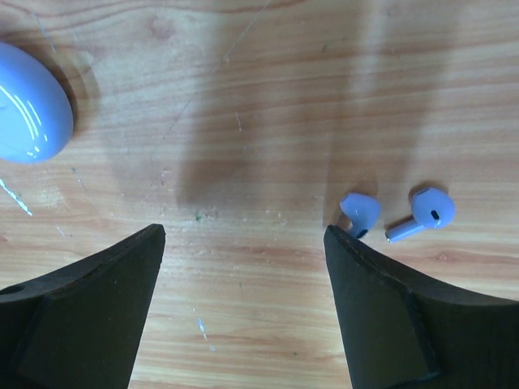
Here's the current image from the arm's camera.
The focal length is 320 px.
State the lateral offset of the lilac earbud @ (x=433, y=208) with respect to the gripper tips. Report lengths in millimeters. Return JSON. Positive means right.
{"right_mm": 77}

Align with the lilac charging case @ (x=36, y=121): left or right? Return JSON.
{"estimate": "left"}

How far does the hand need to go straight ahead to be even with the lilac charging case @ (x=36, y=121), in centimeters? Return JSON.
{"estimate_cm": 1.7}

